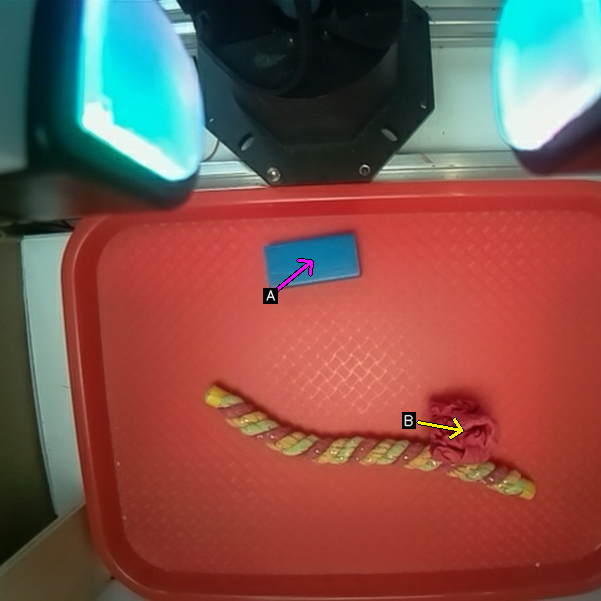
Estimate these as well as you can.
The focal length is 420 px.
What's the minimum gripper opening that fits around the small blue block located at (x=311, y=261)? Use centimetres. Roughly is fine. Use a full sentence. The breadth of the small blue block located at (x=311, y=261) is about 3 centimeters.
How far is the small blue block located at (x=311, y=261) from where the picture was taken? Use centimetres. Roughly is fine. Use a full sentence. From the viewpoint of this photo, the small blue block located at (x=311, y=261) is 28 centimeters away.
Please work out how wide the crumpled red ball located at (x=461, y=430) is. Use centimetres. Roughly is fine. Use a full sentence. A grasp on the crumpled red ball located at (x=461, y=430) requires a jaw opening of about 4 centimeters.
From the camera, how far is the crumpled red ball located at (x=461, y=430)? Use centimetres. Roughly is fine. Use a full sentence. As far as I can tell, the crumpled red ball located at (x=461, y=430) is 26 centimeters from the camera.
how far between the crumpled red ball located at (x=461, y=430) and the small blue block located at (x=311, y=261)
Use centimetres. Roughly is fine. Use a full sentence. The vector from the crumpled red ball located at (x=461, y=430) to the small blue block located at (x=311, y=261) has a length of 15 centimeters.
